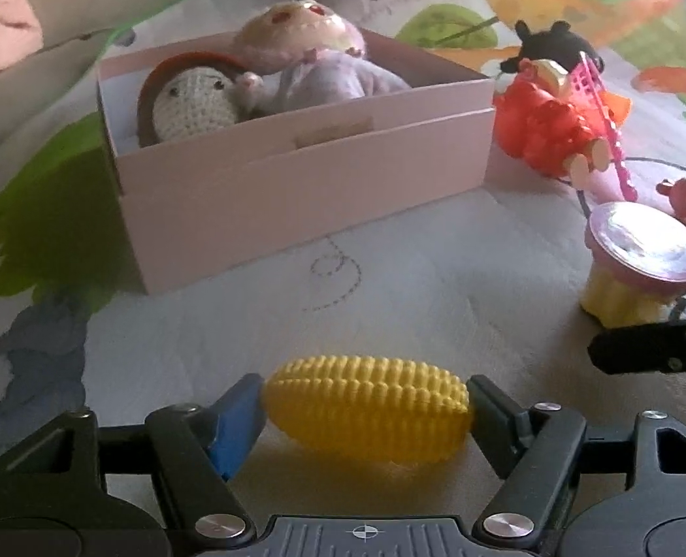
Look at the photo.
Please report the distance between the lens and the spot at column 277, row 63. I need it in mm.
265 millimeters
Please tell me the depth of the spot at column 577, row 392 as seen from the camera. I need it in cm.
16.5 centimeters
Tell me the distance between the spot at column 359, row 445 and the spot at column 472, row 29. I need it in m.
0.645 meters
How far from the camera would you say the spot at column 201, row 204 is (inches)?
7.7 inches
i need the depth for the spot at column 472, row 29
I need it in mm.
607 millimeters
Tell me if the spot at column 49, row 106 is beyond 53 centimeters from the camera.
yes
